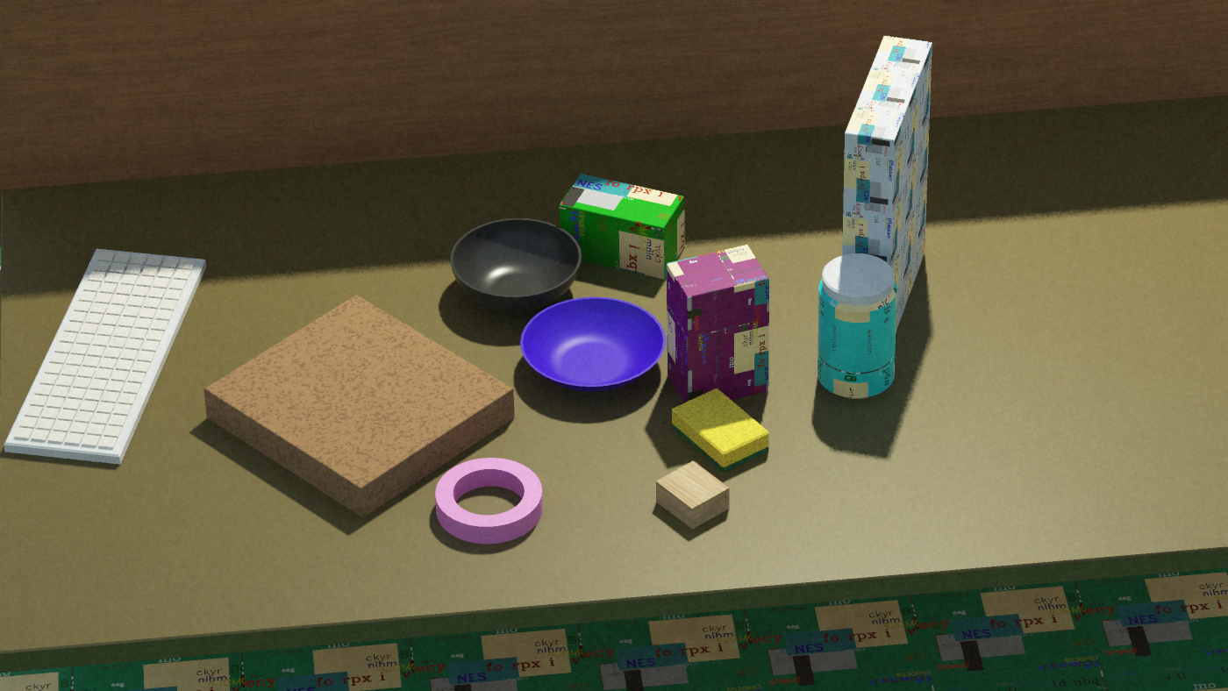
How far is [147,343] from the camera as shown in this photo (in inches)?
183.13

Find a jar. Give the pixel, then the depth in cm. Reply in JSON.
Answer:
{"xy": [857, 326], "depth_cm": 451.0}

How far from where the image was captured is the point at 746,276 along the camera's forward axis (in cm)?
449.9

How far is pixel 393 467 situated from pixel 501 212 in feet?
1.710

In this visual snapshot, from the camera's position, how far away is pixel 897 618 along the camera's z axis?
5216 millimetres

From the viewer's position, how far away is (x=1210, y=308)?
15.406 ft

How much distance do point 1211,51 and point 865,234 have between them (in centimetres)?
65.8

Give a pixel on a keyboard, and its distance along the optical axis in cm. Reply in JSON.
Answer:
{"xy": [106, 357], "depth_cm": 463.6}

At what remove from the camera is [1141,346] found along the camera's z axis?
15.232 feet

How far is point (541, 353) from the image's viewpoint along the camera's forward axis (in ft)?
15.194

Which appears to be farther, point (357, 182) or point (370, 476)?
point (357, 182)

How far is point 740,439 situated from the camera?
448.4cm

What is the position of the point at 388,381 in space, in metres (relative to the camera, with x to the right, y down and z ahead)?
(-0.246, 0.040, 4.550)

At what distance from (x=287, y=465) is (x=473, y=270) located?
38.3 centimetres

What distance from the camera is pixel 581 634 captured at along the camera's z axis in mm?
5204

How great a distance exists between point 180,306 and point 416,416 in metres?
0.365

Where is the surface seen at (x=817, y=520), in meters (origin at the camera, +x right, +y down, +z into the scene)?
(0.216, 0.185, 4.420)

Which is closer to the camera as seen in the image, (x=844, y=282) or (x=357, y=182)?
(x=844, y=282)

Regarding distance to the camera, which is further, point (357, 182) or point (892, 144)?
point (357, 182)
